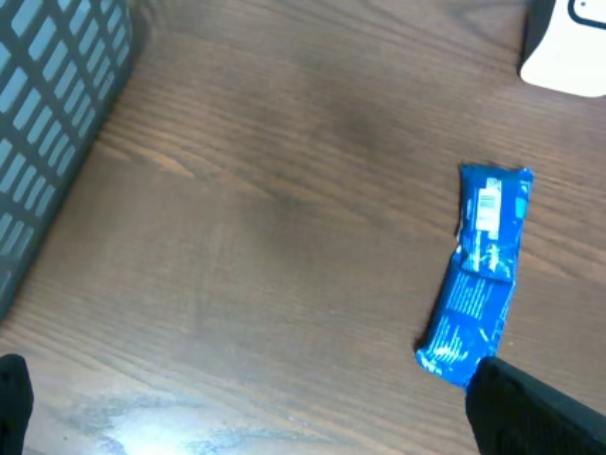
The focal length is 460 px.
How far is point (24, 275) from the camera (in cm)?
39.9
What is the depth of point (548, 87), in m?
0.45
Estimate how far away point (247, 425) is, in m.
0.37
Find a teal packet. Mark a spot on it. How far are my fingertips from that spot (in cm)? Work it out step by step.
Where the fingertips would meet: at (242, 382), depth ~ 9.5 cm
Teal packet: at (480, 279), depth ~ 37.6 cm
Forward = object depth - fingertip depth = 37.6 - 9.5 = 28.1 cm
Right of the fingertips ~ 19.2 cm
Down from the fingertips ~ 1.6 cm
Distance = sqrt(forward**2 + right**2 + down**2) = sqrt(28.1**2 + 19.2**2 + 1.6**2) = 34.1 cm
